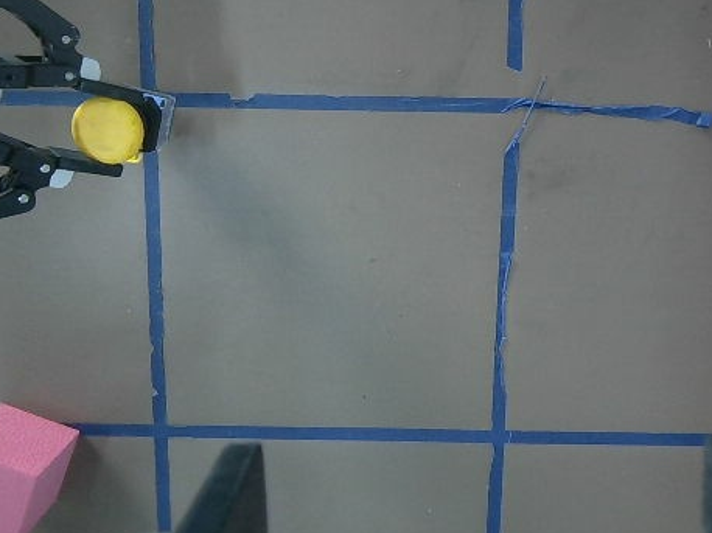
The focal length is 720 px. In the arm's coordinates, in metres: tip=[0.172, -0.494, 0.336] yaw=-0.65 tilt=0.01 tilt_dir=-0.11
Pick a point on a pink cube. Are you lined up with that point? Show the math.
Pink cube: pixel (6, 465)
Spot straight below the gripper: (443, 232)
Gap right in the picture ≈ -0.283 m
Gap up in the picture ≈ -0.138 m
Picture right, in the arm's axes = (cos(yaw), sin(yaw)) = (cos(-0.65), sin(-0.65)) = (0.796, -0.605)
Picture up, in the arm's axes = (-sin(yaw), cos(yaw)) = (0.605, 0.796)
Move = gap right × picture right + gap up × picture up = -0.283 × (0.796, -0.605) + (-0.138) × (0.605, 0.796) = (-0.309, 0.061) m
New position = tip + move = (0.172, -0.494) + (-0.309, 0.061) = (-0.137, -0.433) m
Length of the move = √((-0.309)² + 0.061²) = 0.315 m
Lined up (within 0.02 m)? 0.315 ≥ 0.02, so no
